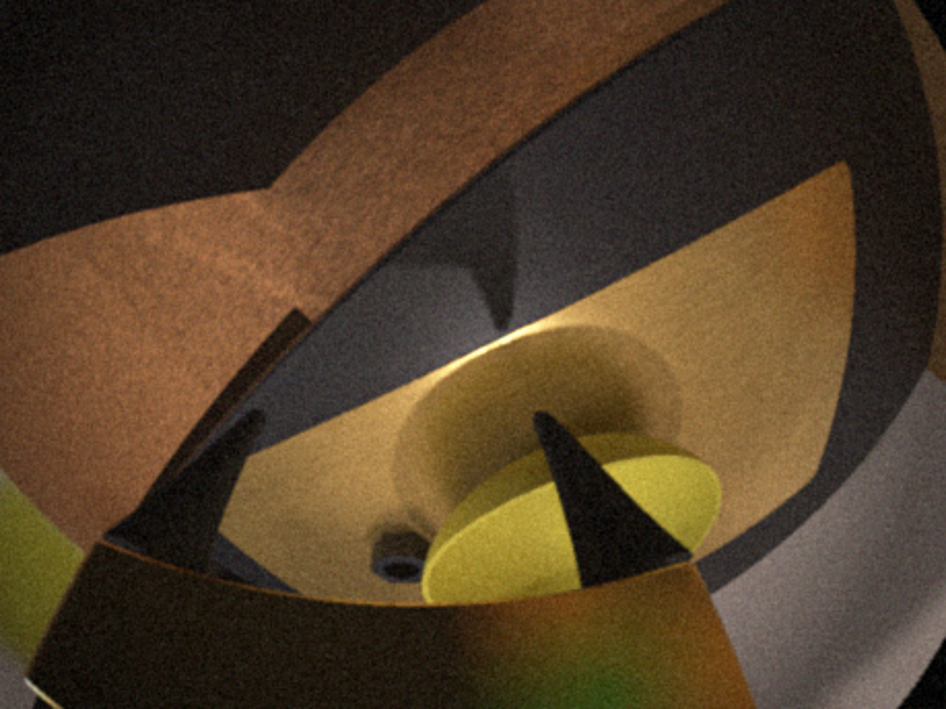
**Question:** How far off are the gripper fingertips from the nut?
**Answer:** I estimate 5.1 in.

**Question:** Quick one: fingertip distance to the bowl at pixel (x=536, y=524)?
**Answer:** About 6.0 in from the bowl.

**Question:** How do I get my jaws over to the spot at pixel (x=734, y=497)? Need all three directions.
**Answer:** That's 11.6 in right, 5.7 in down and 1.4 in forward.

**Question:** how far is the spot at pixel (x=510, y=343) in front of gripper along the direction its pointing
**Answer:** 1.5 in ahead.

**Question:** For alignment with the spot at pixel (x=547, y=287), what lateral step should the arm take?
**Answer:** It's 2.6 in right.

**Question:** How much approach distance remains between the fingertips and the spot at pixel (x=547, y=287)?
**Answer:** Still 1.6 in.

